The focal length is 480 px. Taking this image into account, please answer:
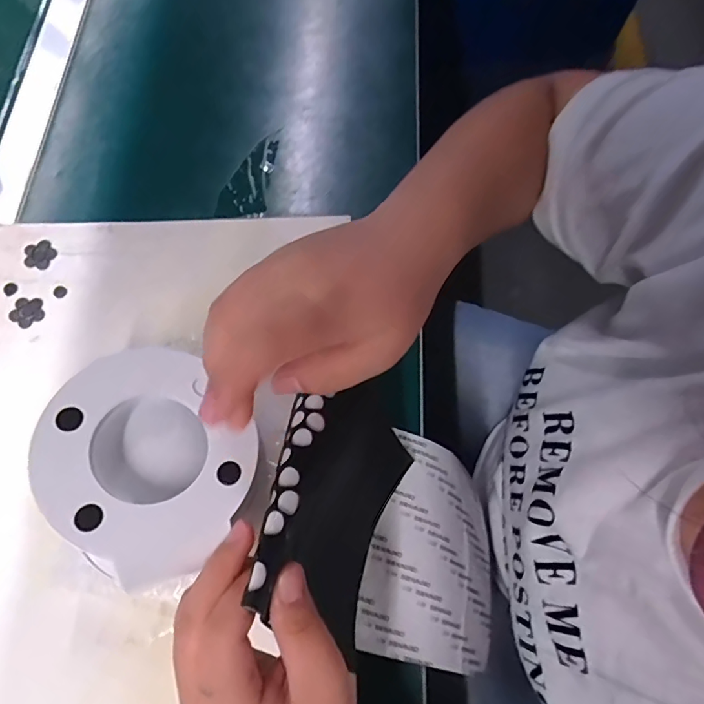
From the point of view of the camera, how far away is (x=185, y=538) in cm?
21.1

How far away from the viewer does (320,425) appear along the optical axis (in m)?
0.241

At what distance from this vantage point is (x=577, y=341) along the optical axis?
0.297 meters

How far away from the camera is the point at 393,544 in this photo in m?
0.311

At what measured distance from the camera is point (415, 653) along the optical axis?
0.294 m

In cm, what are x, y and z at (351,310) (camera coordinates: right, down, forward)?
(0.0, -1.7, 19.4)

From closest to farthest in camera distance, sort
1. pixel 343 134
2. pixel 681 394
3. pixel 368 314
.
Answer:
pixel 368 314, pixel 681 394, pixel 343 134

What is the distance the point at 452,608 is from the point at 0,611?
29.2cm

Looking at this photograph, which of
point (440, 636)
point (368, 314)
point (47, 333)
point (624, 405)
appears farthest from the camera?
point (47, 333)

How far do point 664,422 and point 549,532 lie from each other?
89mm

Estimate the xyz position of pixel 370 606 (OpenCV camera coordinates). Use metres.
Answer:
(0.011, 0.153, 0.290)

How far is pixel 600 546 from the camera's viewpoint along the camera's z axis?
248 mm

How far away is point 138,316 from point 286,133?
0.744ft

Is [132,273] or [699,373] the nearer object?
[699,373]

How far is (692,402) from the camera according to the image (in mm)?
215

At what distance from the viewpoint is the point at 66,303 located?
0.392 m

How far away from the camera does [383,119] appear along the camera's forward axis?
45.6 cm

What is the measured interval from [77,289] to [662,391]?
1.355ft

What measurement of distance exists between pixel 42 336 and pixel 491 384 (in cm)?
43.4

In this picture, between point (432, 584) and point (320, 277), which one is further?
point (432, 584)

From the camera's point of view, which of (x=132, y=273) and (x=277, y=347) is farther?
(x=132, y=273)

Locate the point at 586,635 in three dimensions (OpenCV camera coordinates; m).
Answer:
(0.120, 0.145, 0.248)
